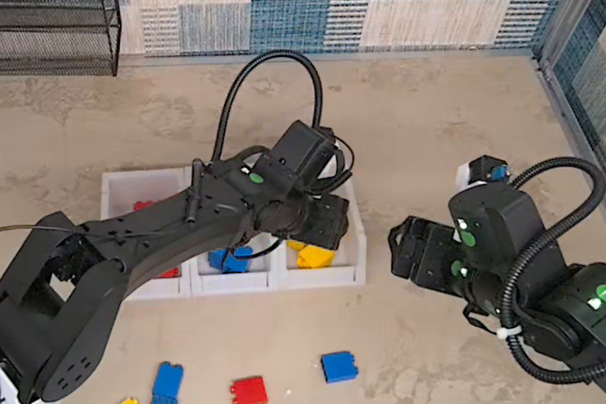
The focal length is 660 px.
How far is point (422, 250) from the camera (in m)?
0.68
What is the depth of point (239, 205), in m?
0.64
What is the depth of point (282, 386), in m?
0.85
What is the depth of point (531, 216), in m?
0.56
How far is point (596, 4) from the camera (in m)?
1.11
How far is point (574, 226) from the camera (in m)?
0.56
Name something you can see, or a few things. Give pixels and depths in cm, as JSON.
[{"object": "small red brick", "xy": [245, 393], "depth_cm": 85.0}, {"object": "blue long brick", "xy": [169, 377], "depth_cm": 86.3}]
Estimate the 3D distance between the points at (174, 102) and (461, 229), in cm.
65.4
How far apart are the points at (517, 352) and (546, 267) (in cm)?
7.7
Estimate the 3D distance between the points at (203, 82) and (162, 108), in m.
0.09
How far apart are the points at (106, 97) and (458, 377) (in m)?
0.70
